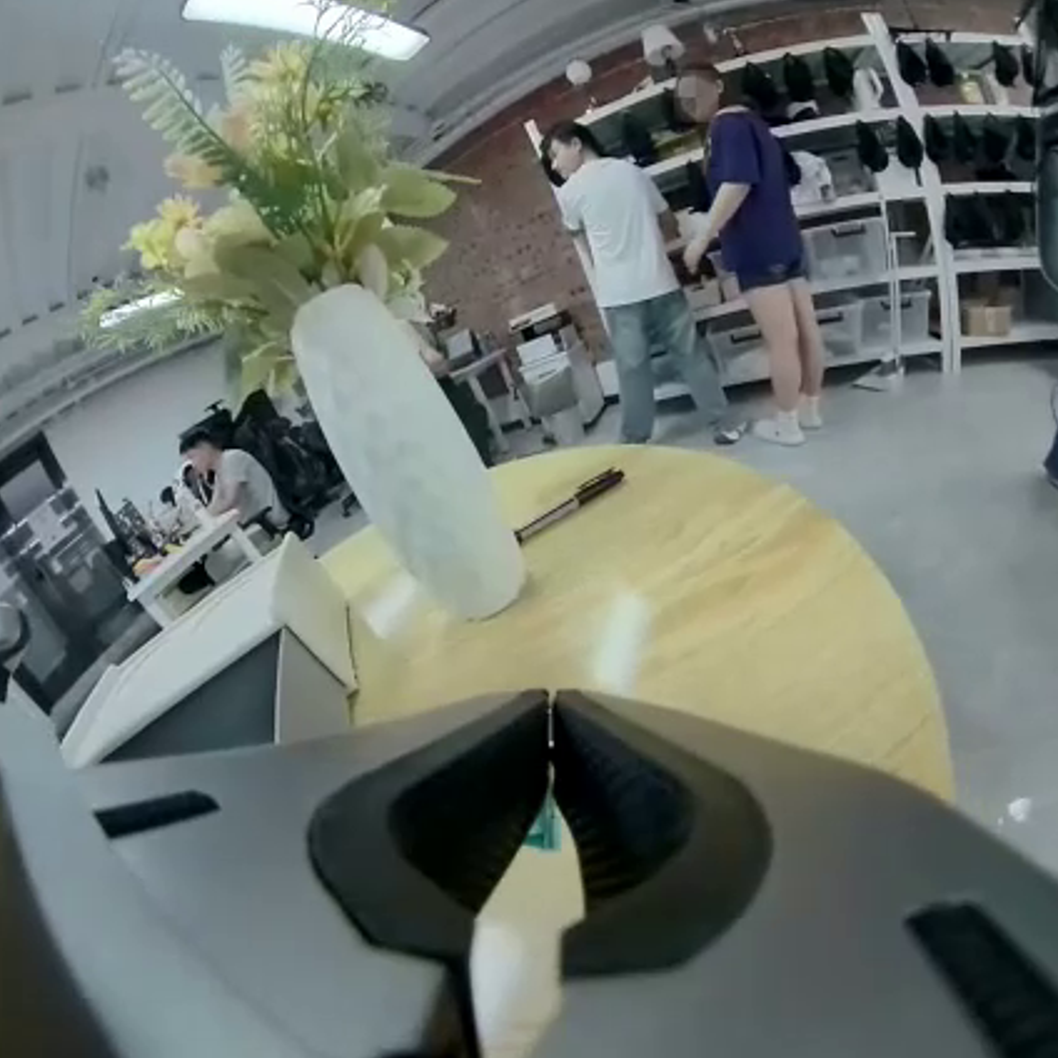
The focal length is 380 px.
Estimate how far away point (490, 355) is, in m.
3.028
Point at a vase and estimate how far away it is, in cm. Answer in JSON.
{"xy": [405, 455], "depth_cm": 17.8}
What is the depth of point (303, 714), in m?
0.149
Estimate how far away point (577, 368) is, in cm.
264.9
